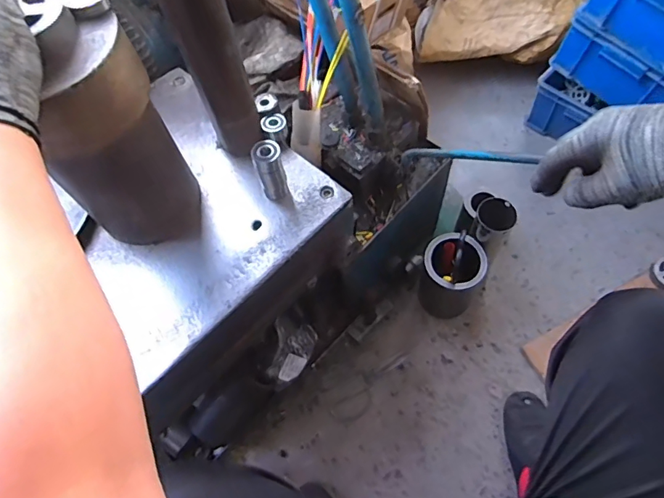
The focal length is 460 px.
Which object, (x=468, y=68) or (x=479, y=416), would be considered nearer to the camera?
(x=479, y=416)

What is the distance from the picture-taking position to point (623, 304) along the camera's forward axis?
50.7cm

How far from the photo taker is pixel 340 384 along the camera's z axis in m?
0.968

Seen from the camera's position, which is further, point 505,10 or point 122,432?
point 505,10

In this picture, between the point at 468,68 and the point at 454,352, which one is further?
the point at 468,68

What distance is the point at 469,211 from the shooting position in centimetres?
96.4

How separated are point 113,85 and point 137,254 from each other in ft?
0.822

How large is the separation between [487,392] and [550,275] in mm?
320

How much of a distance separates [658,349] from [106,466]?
1.720 ft

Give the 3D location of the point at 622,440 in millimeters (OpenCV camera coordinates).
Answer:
(322, 213, 483)

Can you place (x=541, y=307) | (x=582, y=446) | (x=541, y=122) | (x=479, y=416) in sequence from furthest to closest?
1. (x=541, y=122)
2. (x=541, y=307)
3. (x=479, y=416)
4. (x=582, y=446)

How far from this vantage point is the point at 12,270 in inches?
10.88

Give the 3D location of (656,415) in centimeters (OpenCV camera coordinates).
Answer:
(35.2, 18.0, 46.9)

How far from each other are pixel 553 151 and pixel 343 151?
42.5 centimetres

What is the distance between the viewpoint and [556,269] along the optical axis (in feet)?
3.386

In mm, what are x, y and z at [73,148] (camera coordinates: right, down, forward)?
(-231, -90, 435)

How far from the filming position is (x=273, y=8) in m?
0.902

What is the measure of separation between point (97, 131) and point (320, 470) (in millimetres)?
716

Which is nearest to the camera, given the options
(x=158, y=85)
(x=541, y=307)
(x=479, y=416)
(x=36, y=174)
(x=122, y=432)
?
(x=122, y=432)

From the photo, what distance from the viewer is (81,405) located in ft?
0.810

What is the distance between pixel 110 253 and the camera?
61.3 centimetres

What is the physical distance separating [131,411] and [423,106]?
0.686m

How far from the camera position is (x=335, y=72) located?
69.9 cm
